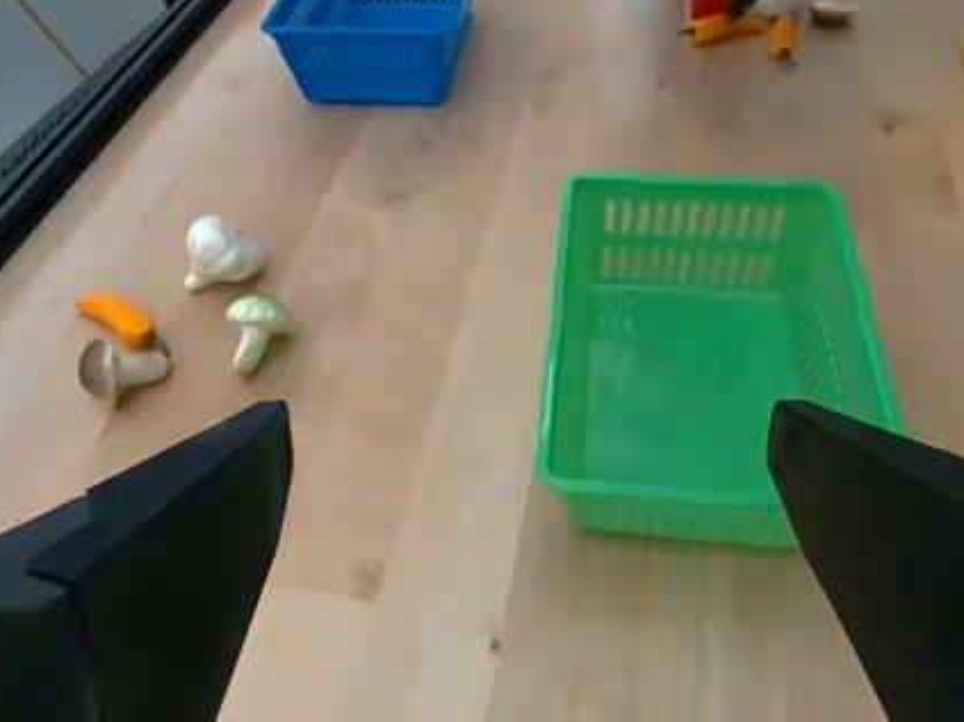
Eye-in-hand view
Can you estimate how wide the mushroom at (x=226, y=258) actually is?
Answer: approximately 0.04 m
